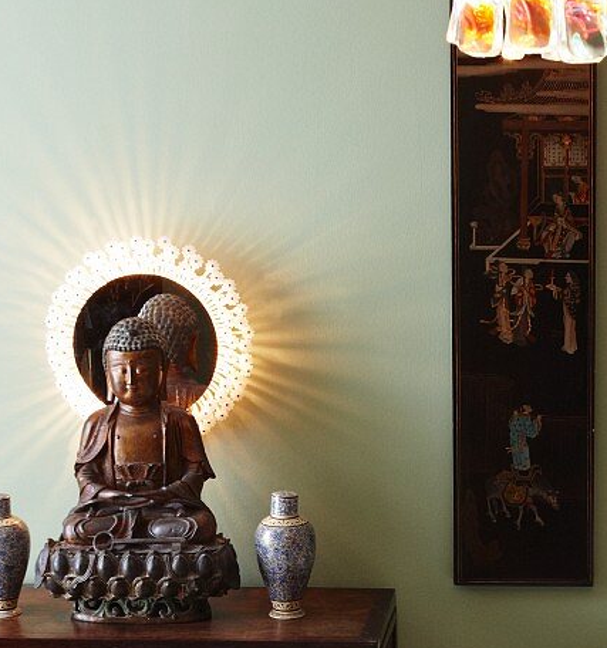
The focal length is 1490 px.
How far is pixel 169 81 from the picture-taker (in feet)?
11.4

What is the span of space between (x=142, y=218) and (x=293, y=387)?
0.52 meters

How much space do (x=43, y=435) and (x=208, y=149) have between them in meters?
0.78

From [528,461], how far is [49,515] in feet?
3.76

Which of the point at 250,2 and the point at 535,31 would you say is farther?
the point at 250,2

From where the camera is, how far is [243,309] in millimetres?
3434

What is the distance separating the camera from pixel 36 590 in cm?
348

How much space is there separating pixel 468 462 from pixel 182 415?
67cm

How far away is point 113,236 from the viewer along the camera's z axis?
3516 millimetres

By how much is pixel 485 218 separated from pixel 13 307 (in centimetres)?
112

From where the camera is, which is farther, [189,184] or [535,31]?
[189,184]

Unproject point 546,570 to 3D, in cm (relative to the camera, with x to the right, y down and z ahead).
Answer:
(57, 58, 342)

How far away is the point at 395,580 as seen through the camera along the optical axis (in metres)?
3.49

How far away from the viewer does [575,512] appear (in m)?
3.41

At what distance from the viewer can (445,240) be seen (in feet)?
11.2

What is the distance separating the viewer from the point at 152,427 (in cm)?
324

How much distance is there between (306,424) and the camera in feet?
11.4

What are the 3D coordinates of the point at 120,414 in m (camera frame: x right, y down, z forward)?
(-0.40, 0.20, 3.25)

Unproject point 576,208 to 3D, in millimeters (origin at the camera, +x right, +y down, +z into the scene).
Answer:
(612, -258, 3352)

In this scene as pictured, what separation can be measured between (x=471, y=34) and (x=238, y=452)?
1.97 meters

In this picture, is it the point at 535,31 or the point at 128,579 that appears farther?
the point at 128,579
